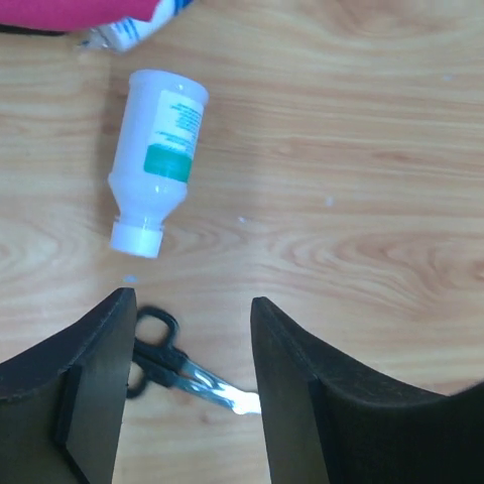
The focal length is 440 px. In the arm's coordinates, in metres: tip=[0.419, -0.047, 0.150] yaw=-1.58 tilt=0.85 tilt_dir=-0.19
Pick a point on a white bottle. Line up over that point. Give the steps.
White bottle: pixel (165, 101)
Spot straight below the gripper: (150, 265)
Error right in the image ≈ 0.002 m
Error up in the image ≈ 0.092 m
Image right, in the arm's axes = (cos(yaw), sin(yaw)) = (cos(-1.58), sin(-1.58)) = (-0.009, -1.000)
Image up, in the arm's axes = (-sin(yaw), cos(yaw)) = (1.000, -0.009)
Move = error right * image right + error up * image up = 0.002 * (-0.009, -1.000) + 0.092 * (1.000, -0.009) = (0.092, -0.003) m
Target = tip + move = (0.419, -0.047) + (0.092, -0.003) = (0.511, -0.050) m
Distance to move = sqrt(0.092^2 + (-0.003)^2) = 0.092 m
Already lined up (within 0.02 m)? 0.092 >= 0.02, so no
